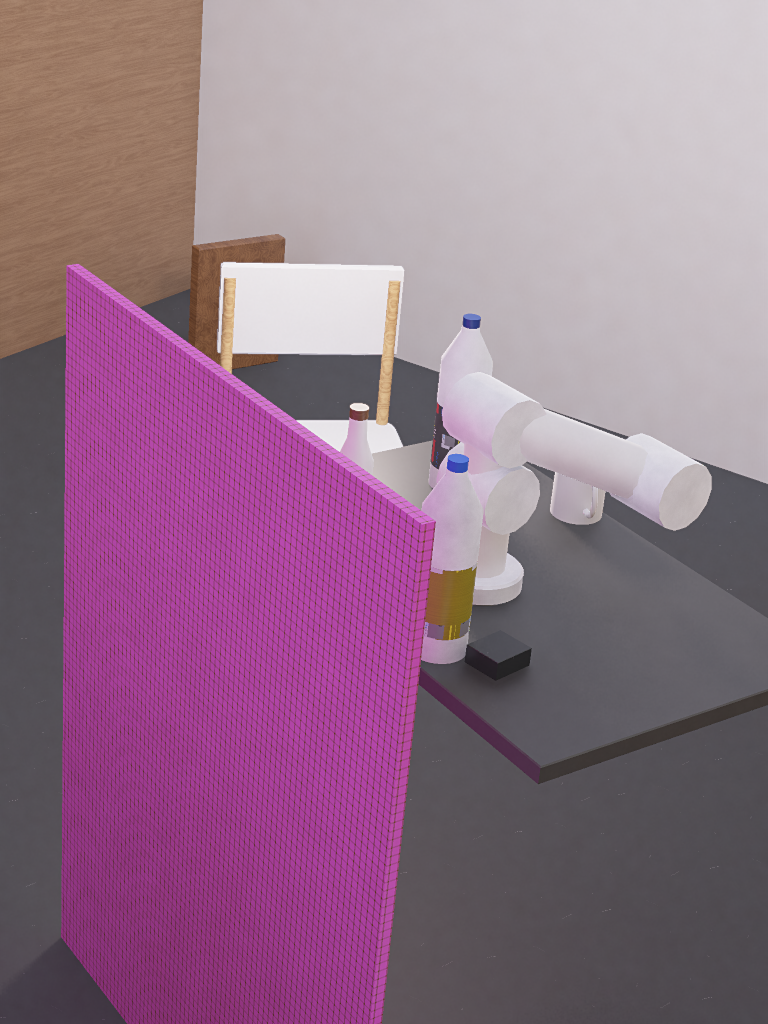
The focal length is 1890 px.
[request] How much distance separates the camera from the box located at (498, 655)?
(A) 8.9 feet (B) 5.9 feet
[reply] (A) 8.9 feet
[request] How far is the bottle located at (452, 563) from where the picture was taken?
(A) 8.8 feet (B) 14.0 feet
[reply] (A) 8.8 feet
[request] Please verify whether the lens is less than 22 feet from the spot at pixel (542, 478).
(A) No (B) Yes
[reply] (B) Yes
